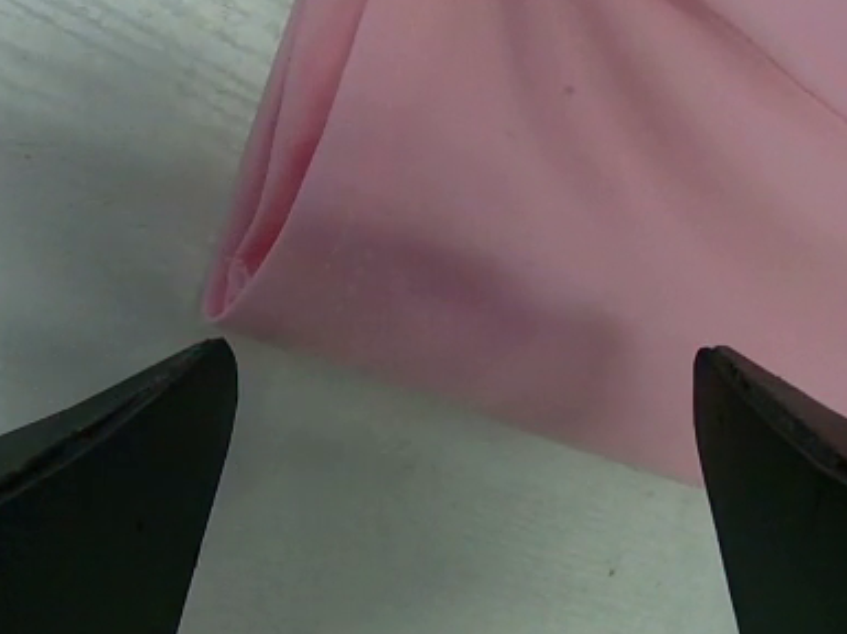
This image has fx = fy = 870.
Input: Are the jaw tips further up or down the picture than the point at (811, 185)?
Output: down
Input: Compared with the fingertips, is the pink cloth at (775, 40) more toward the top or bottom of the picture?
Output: top
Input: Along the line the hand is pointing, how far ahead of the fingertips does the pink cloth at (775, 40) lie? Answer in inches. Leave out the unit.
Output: 3.3
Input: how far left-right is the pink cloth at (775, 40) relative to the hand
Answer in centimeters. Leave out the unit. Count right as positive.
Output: 6.8
